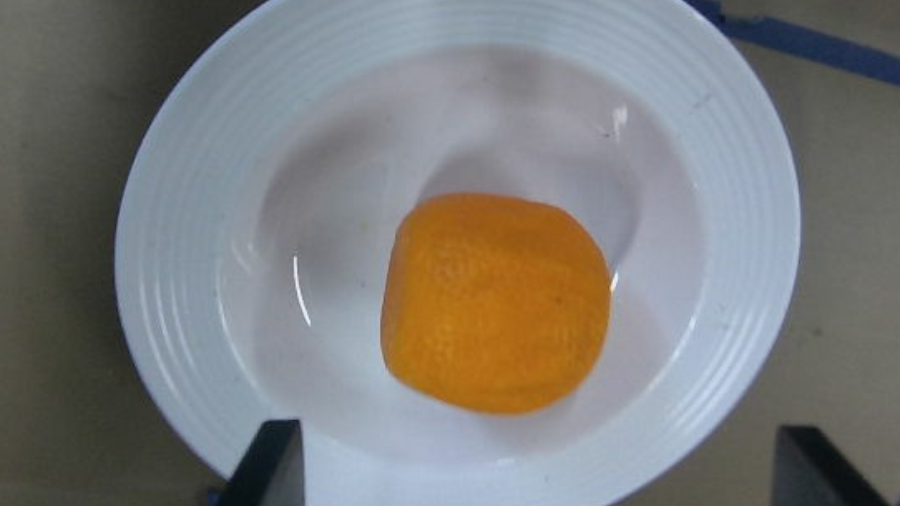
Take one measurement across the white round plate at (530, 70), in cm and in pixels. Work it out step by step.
Actual span ≈ 22.5 cm
Opposite edges: (118, 242), (797, 242)
Span in the image = 797 - 118 = 679 px
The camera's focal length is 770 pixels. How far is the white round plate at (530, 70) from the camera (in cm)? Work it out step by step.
Depth = focal length × actual span / span in the image = 770 × 22.5 / 679 = 25.5 cm
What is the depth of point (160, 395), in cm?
24.9
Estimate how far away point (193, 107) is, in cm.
23.2
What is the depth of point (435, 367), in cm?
22.7
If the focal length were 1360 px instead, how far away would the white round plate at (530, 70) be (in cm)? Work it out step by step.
Depth = focal length × actual span / span in the image = 1360 × 22.5 / 679 = 45.1 cm
